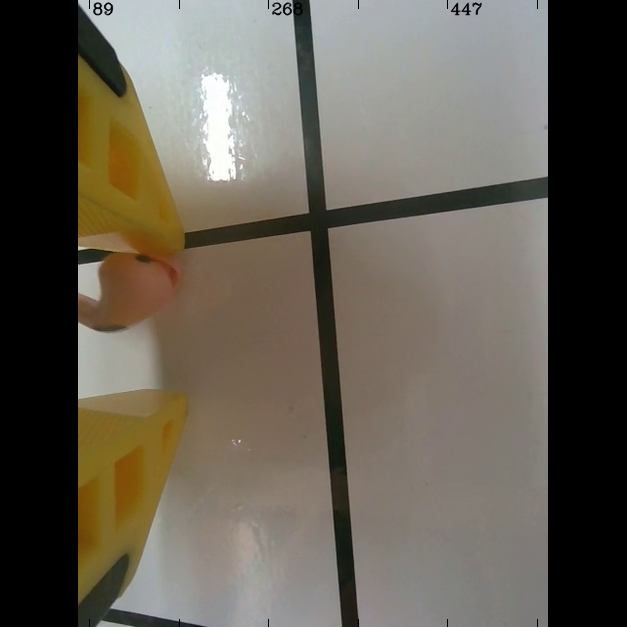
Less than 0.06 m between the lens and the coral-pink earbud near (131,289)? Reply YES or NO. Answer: NO
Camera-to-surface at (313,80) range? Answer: approximately 0.085 m
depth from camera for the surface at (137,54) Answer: approximately 0.099 m
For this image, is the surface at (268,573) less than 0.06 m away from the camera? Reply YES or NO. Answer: NO
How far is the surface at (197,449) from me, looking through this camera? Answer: approximately 0.097 m
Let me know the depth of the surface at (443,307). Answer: approximately 0.079 m
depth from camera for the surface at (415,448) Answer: approximately 0.081 m
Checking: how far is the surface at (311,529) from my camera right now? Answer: approximately 0.089 m
